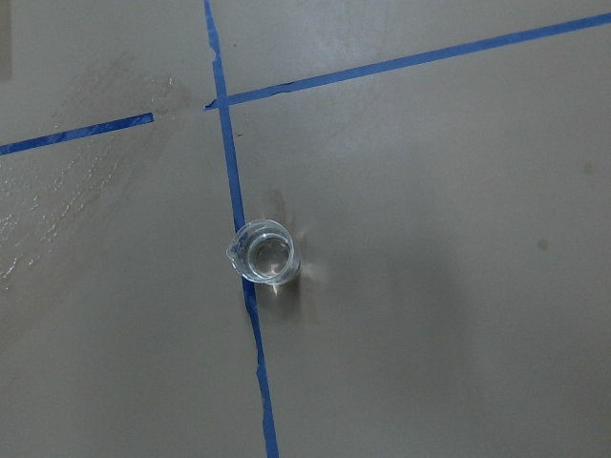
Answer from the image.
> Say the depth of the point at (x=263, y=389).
37.8 cm
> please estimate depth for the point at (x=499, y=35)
41.3 cm
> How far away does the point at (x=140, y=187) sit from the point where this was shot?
42.3 cm
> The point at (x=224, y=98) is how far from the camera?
43.0 cm
